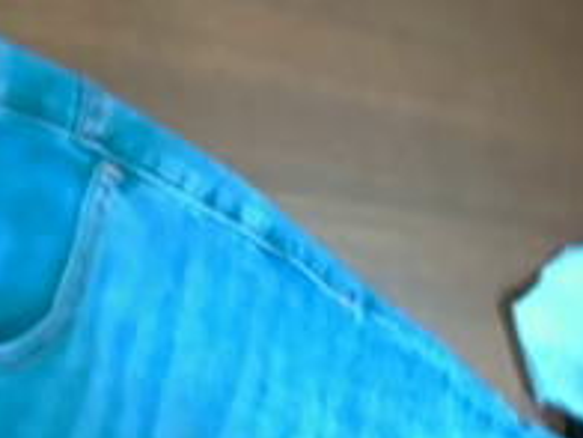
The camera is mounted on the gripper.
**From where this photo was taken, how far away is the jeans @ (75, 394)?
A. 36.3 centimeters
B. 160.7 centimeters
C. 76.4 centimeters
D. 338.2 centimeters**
A

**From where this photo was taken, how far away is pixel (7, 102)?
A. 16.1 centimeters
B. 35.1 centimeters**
B

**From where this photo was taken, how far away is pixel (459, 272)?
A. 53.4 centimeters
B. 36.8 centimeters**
A

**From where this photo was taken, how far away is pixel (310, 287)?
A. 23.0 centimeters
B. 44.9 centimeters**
B

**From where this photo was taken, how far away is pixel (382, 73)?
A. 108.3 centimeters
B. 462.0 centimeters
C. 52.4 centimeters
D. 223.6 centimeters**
C

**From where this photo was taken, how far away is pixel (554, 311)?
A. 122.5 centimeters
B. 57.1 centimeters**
B

